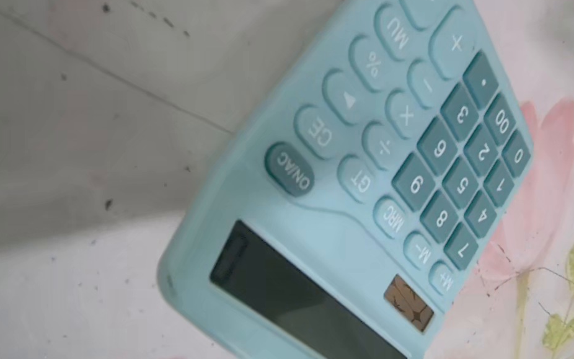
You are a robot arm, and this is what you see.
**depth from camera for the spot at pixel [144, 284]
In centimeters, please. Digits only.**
15.1

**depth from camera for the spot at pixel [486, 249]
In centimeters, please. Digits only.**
21.2

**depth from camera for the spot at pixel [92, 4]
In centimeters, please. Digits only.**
12.8

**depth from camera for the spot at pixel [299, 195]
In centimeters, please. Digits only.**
13.4

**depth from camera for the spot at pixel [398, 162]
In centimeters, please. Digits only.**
15.4

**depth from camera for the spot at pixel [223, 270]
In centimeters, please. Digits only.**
11.9

